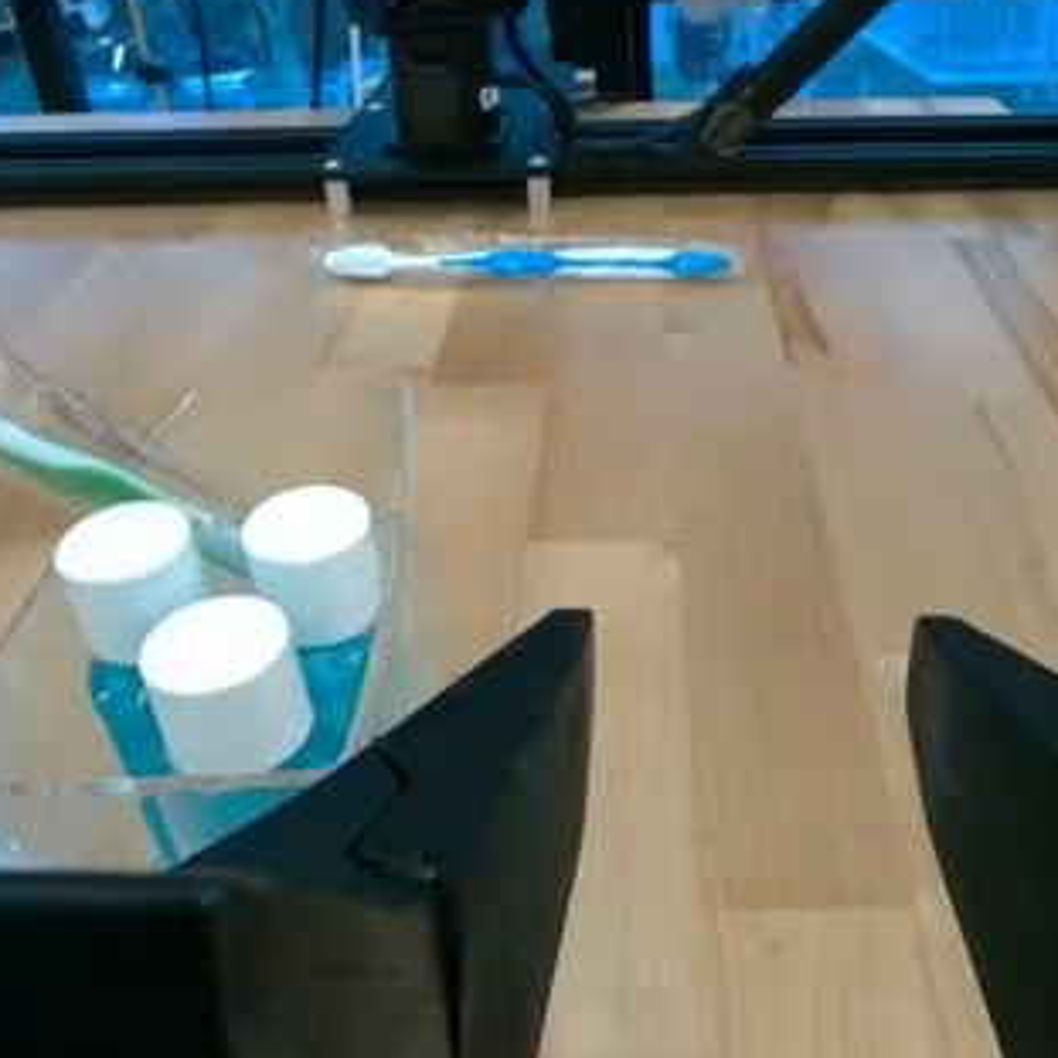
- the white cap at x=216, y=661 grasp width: 2.1 centimeters
